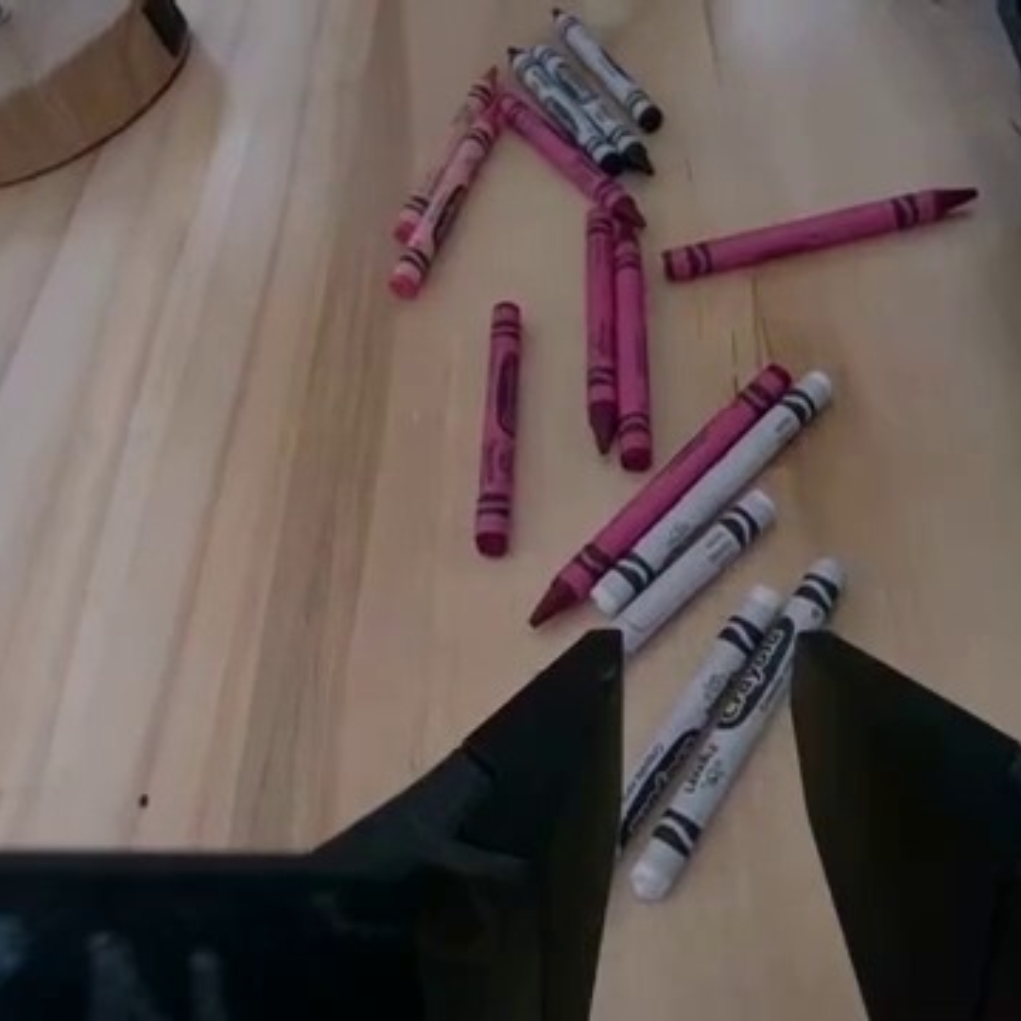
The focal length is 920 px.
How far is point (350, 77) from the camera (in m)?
0.372
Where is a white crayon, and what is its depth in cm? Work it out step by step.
Position in the image: (761, 684)
Edge pixels: (636, 895), (836, 562)
Size in pixels = sqrt((836 - 636)**2 + (895 - 562)**2) = 388 px
Actual size ~ 8.3 cm
Distance = focal length * actual size / size in pixels = 920 * 8.3 / 388 = 19.7 cm
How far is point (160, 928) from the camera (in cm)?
3.5
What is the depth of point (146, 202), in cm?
35.2
